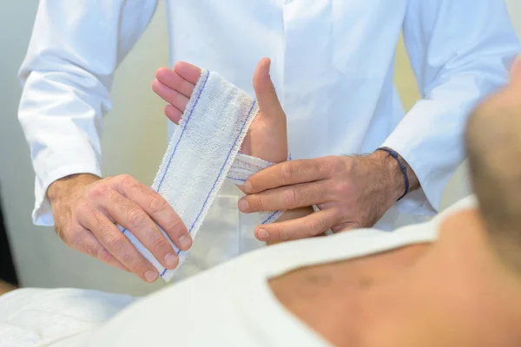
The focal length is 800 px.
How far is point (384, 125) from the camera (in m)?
0.973
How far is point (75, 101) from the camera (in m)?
0.872
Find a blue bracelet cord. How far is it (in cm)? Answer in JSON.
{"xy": [400, 167], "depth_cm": 86.4}
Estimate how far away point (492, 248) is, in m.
0.516
